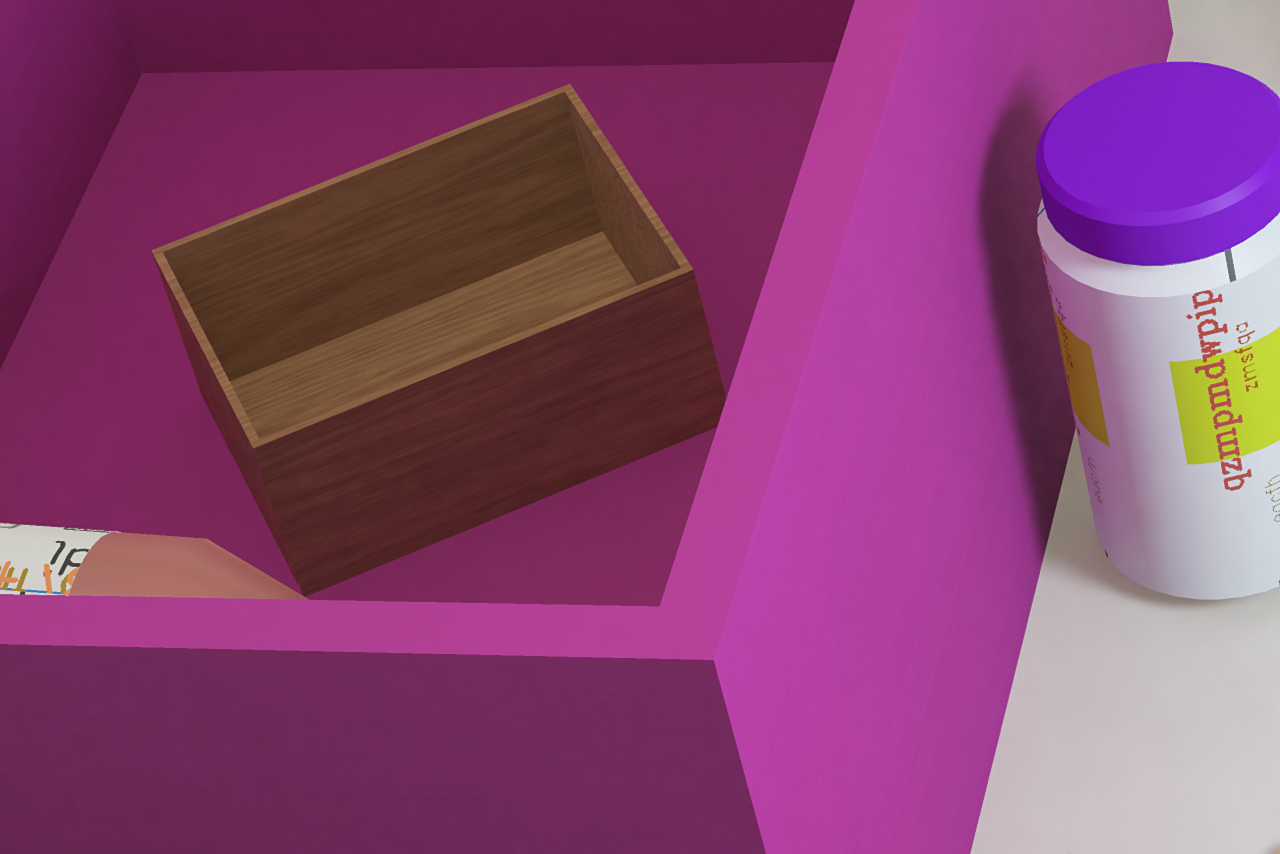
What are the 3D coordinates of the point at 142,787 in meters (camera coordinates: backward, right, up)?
(-0.968, -0.097, -0.070)

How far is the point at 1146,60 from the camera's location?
4.144ft

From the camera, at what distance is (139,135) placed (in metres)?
1.349

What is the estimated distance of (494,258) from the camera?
4.150ft

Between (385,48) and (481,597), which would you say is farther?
(385,48)

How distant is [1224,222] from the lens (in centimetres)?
105.9

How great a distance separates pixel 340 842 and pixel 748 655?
0.096 metres

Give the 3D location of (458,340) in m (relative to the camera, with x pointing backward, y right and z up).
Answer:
(-1.251, -0.046, 0.022)

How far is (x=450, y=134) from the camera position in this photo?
1.239 m

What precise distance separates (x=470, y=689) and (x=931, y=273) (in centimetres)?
17.9

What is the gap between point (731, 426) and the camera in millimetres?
952

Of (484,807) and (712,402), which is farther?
(712,402)

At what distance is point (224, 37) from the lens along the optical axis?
1355 mm

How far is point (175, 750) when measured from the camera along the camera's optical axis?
3.143 ft

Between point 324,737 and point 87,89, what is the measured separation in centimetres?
42.8

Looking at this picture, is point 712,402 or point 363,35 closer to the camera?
point 712,402

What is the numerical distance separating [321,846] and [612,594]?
21.7cm
